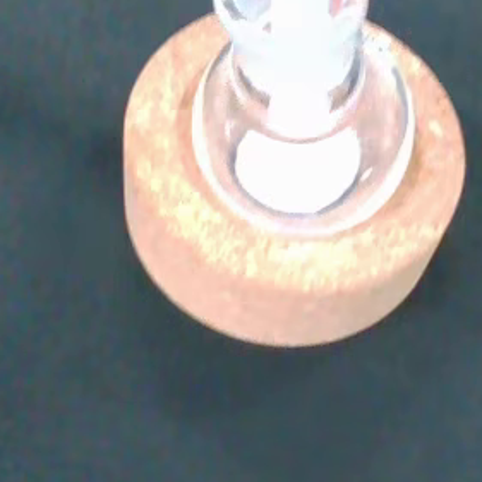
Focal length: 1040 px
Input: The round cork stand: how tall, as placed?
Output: 30 mm
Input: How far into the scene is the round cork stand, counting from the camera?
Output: 222 mm
